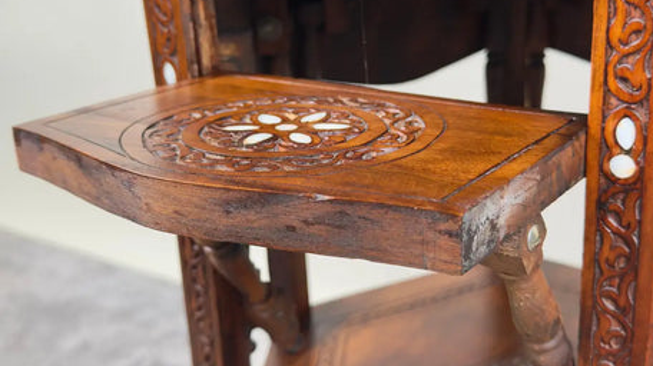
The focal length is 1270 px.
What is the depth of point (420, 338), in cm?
127.2
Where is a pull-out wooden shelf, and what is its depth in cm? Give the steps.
Pixel: (312, 167)
Edges: (20, 150), (574, 180)
Span in the image = sqrt((574 - 20)^2 + (180 - 150)^2) = 555 px
Physical span: about 29.8 cm
Distance = focal length * physical span / span in the image = 1270 * 29.8 / 555 = 68.2 cm
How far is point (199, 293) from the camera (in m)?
0.928
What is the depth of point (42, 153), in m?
0.734
